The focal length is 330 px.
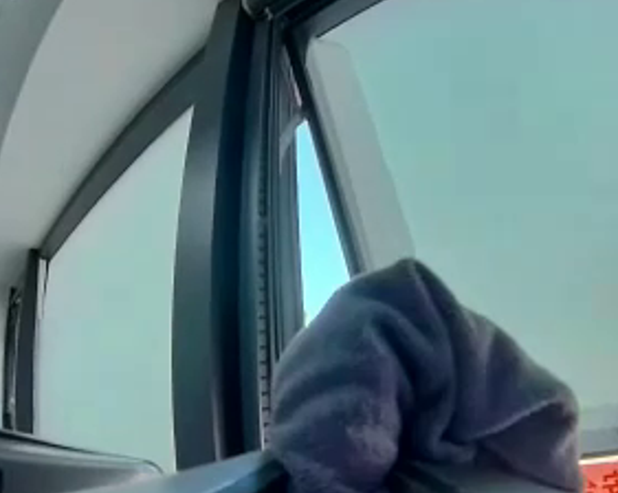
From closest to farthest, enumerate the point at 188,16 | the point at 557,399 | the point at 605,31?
the point at 557,399, the point at 605,31, the point at 188,16

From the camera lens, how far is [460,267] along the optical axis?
446 millimetres

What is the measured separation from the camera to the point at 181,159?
76.3 cm

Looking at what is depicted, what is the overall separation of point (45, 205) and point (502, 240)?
1485 mm

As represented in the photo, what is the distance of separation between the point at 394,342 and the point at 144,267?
85.1cm

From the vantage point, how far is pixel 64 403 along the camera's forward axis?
3.743 ft

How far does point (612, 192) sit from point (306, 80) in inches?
19.19

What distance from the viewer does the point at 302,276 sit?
0.456 m

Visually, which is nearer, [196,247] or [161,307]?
[196,247]

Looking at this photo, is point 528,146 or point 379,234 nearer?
point 528,146

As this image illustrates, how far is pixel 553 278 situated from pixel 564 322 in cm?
6.4

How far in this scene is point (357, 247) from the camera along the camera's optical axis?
51.5cm

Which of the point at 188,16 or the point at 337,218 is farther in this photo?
the point at 188,16

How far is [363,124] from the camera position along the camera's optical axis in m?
0.519

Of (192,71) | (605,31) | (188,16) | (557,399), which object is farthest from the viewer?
(192,71)

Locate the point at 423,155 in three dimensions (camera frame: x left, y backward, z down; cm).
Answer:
(-16.9, -47.4, -14.0)

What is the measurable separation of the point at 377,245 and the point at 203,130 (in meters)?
0.301

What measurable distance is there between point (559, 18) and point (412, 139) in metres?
0.287

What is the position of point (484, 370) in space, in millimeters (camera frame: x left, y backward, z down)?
(-47, -77, 33)

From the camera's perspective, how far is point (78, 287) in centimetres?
112.6

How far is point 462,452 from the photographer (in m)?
0.074

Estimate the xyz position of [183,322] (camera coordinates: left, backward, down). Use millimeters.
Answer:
(135, -341, 79)

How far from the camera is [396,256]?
0.497 m
